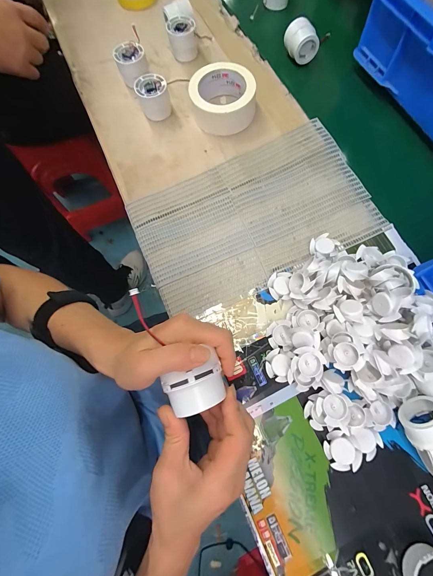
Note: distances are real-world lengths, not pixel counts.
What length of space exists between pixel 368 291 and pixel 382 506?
0.244m

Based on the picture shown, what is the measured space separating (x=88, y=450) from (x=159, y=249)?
10.47 inches

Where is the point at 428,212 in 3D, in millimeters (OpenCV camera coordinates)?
(491, -176, 564)

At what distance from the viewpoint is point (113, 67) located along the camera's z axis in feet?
1.728

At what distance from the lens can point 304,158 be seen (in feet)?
1.389

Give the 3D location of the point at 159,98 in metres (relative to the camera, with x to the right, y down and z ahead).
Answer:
(-0.092, -0.324, 0.451)

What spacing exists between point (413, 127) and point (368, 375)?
0.549 meters

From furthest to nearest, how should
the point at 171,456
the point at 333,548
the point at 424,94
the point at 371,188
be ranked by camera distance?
the point at 371,188
the point at 424,94
the point at 333,548
the point at 171,456

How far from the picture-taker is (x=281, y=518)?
301mm

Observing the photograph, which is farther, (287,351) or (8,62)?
(8,62)

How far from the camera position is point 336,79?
0.517 metres

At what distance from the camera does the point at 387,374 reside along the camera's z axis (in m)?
0.282

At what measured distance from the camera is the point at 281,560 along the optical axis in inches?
11.52

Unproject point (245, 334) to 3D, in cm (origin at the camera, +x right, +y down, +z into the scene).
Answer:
(4.2, 6.1, 36.3)

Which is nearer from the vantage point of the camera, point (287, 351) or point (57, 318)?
point (57, 318)

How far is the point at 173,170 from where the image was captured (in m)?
0.450

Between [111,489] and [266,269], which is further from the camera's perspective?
[266,269]

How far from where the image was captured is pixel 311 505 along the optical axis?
11.85 inches

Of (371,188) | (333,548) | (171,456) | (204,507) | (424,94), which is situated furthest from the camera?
(371,188)

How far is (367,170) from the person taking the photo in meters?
0.618

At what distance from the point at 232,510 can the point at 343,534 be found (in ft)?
2.637

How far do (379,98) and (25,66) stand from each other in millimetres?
657

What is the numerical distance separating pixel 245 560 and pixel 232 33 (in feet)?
4.673
